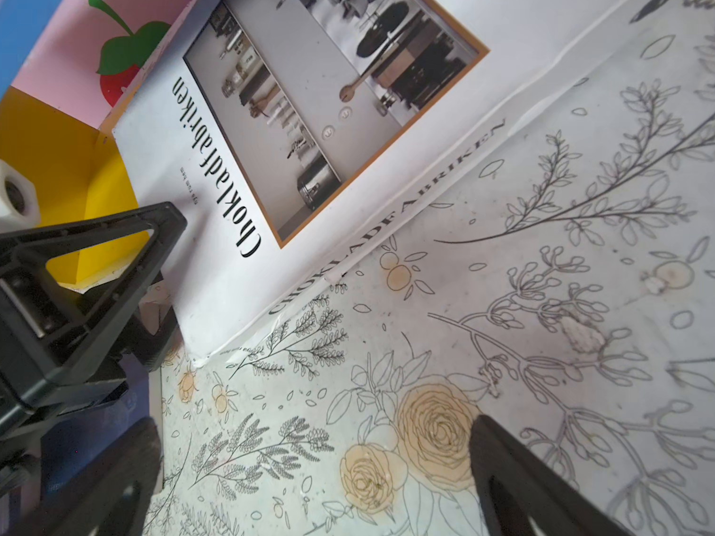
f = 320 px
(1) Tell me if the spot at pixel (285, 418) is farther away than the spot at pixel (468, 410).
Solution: yep
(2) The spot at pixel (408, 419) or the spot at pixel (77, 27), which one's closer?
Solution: the spot at pixel (408, 419)
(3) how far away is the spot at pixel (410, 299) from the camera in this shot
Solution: 16.2 centimetres
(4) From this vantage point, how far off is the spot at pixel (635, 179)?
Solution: 13.4 centimetres
